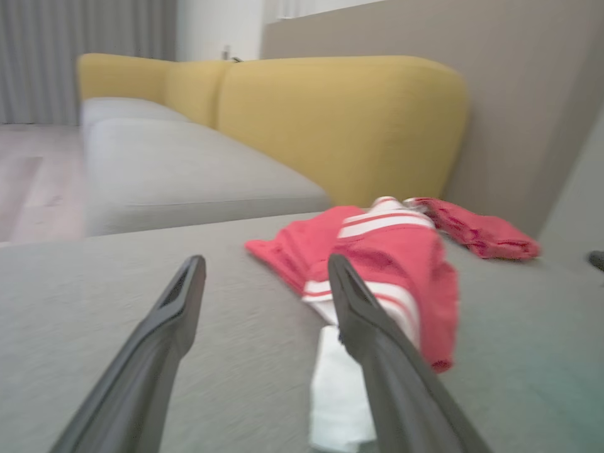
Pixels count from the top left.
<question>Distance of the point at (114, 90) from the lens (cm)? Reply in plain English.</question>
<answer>Depth: 239.7 cm.</answer>
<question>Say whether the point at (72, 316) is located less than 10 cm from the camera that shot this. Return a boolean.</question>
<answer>False</answer>
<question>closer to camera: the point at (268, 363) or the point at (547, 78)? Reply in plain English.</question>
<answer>The point at (268, 363) sits closer.</answer>
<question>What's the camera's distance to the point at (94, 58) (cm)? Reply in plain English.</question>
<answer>Around 231.3 cm.</answer>
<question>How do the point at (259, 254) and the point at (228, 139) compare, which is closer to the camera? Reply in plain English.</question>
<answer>The point at (259, 254), I think.</answer>
